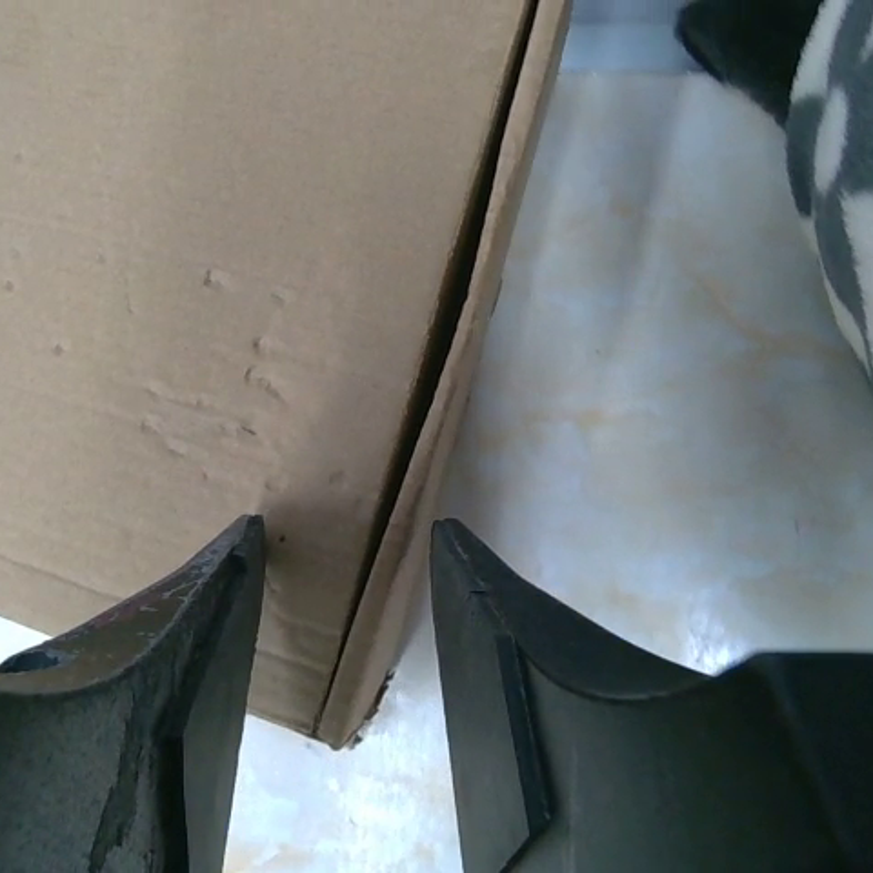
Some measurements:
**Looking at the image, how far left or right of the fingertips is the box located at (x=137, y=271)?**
1.9 inches left.

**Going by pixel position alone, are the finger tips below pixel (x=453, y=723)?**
No.

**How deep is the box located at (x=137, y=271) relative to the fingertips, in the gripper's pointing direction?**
Around 2.2 inches forward.

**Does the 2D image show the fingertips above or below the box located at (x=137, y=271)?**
The fingertips appear below the box located at (x=137, y=271) in the 2D image.

